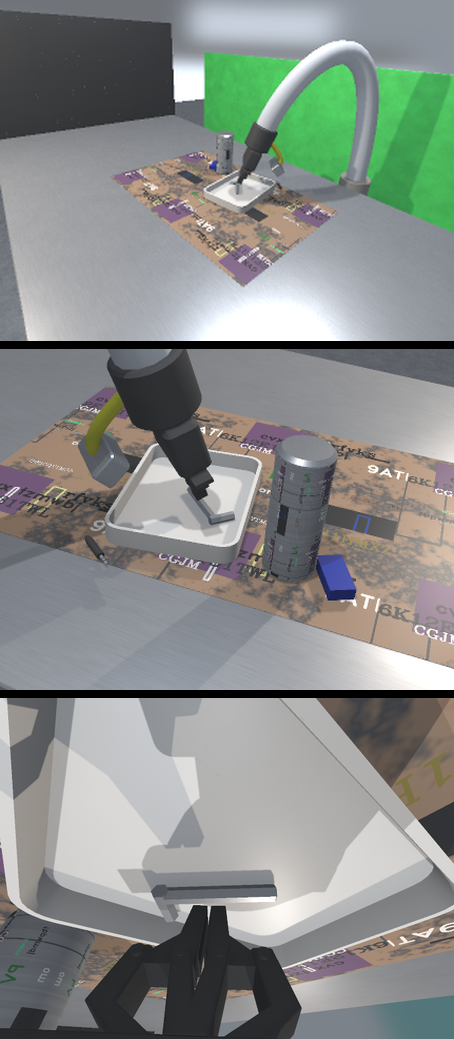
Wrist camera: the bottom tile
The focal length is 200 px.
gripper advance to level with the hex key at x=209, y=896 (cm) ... 1.2
